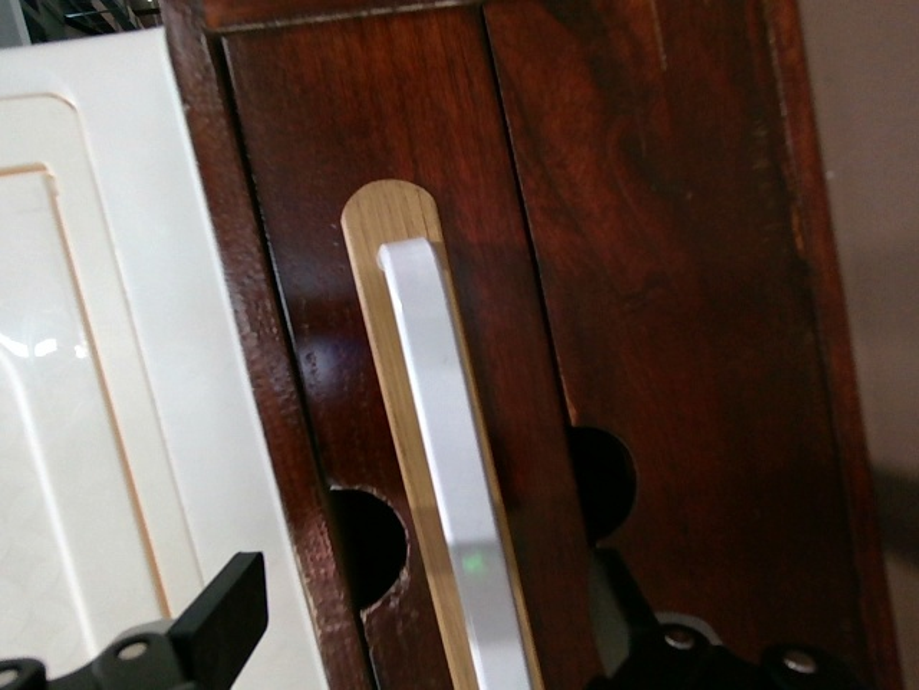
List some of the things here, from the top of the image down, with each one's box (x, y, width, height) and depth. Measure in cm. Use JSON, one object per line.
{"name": "dark wooden cabinet", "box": [165, 0, 734, 689], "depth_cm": 18.1}
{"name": "white handle", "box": [378, 239, 153, 451], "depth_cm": 14.4}

